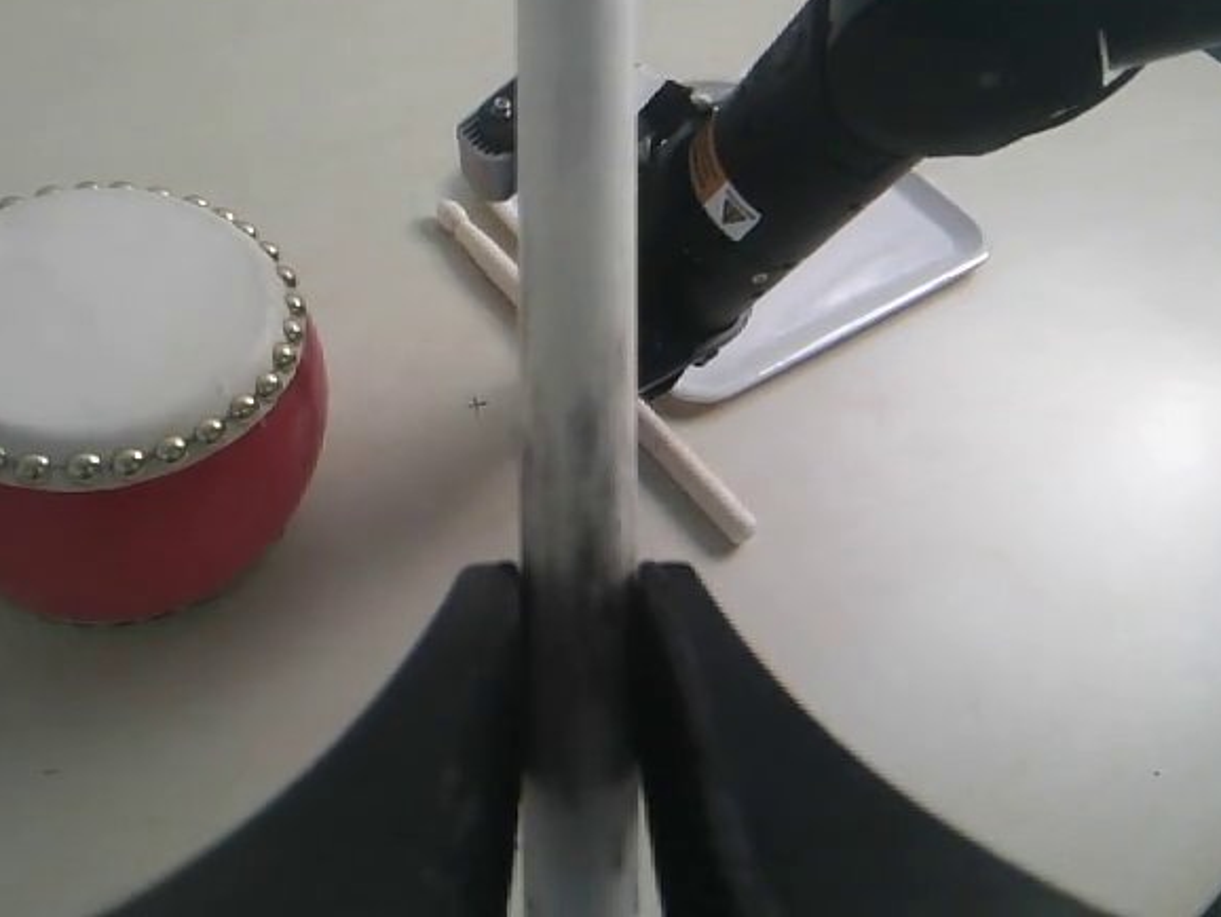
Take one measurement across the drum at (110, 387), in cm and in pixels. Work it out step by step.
True span ~ 14.4 cm
Endpoints: (110, 186), (110, 622)
Span in pixels = 622 - 186 = 436 px
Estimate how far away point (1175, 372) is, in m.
0.57
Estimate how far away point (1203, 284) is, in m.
0.63
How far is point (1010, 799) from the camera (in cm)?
39.0
